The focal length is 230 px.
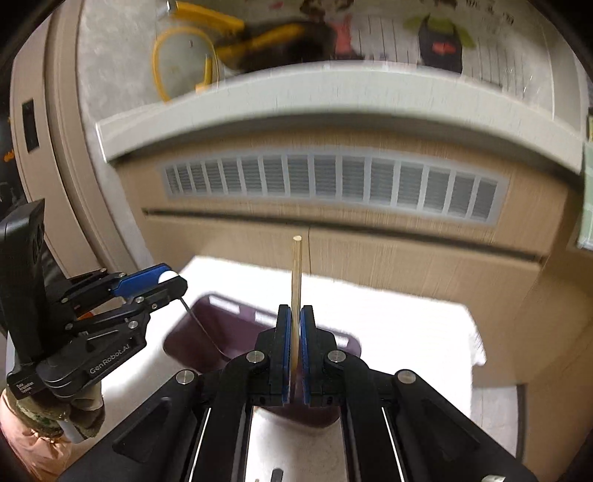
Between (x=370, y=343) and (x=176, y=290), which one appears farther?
(x=370, y=343)

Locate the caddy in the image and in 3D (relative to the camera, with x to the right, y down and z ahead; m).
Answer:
(230, 326), at (-0.074, 0.086, 0.245)

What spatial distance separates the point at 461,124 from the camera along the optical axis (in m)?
0.172

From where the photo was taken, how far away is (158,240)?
53.6cm

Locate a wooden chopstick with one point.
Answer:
[297, 274]

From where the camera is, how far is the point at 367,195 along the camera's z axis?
290 mm

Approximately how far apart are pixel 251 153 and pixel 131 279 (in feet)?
0.803

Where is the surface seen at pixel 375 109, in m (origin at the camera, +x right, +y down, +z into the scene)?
(0.088, -0.156, 0.205)

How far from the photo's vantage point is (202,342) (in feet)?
0.808

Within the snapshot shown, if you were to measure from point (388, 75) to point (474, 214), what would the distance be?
0.213 m

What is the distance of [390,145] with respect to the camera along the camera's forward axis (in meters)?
0.241

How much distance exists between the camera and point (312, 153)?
28.2 cm

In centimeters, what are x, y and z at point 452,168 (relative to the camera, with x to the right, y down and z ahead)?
(19.7, -10.5, 22.3)

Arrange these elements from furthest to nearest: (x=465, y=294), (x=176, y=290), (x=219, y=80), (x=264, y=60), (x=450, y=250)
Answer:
(x=219, y=80) > (x=264, y=60) > (x=465, y=294) > (x=450, y=250) > (x=176, y=290)

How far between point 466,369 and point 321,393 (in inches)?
11.87

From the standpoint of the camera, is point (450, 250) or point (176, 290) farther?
point (450, 250)

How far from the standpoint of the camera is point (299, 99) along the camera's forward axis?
221 mm

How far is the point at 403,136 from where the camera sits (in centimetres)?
22.8

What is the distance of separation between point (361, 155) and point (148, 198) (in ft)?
1.560
